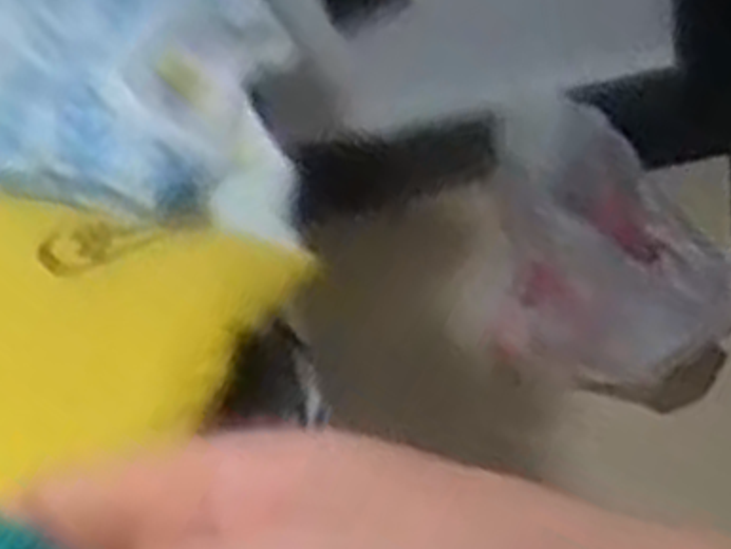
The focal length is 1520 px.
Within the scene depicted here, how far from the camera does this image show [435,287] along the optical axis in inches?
74.48

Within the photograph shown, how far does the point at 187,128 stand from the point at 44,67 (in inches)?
4.28

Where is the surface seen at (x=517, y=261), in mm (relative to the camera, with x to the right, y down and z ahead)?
(149, -12, 1483)

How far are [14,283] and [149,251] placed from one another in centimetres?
8.0

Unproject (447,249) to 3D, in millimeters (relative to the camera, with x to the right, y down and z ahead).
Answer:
(100, -29, 1834)

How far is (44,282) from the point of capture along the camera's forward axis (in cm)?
69.4

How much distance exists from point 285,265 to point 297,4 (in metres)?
0.962

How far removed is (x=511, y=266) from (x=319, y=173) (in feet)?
1.249

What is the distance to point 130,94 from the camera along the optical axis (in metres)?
0.876

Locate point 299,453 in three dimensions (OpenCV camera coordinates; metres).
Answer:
(-0.014, 0.038, 0.324)

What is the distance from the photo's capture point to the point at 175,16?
0.959 m

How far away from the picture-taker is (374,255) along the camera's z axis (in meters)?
1.881

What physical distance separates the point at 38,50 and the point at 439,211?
0.922m

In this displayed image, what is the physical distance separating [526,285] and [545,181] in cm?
13.0

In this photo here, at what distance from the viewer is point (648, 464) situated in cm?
141.7

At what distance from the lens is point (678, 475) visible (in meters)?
1.414

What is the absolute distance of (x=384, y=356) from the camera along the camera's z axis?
201.4cm

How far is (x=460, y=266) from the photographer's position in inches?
72.74
